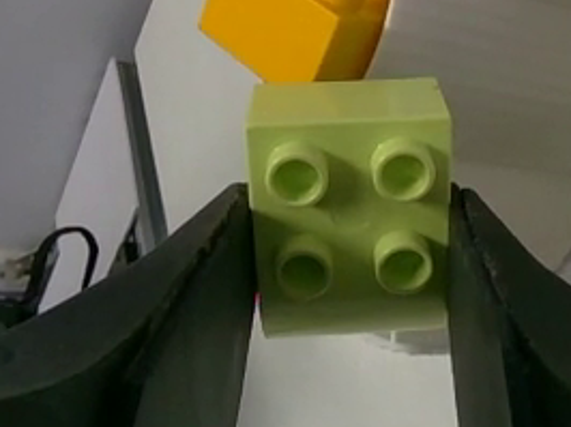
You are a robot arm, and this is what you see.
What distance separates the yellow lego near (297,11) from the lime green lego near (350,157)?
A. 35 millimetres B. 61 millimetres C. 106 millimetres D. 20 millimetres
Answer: A
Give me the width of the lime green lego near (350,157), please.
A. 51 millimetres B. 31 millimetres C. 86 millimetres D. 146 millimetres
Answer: B
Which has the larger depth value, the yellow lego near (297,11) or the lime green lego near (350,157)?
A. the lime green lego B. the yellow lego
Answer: B
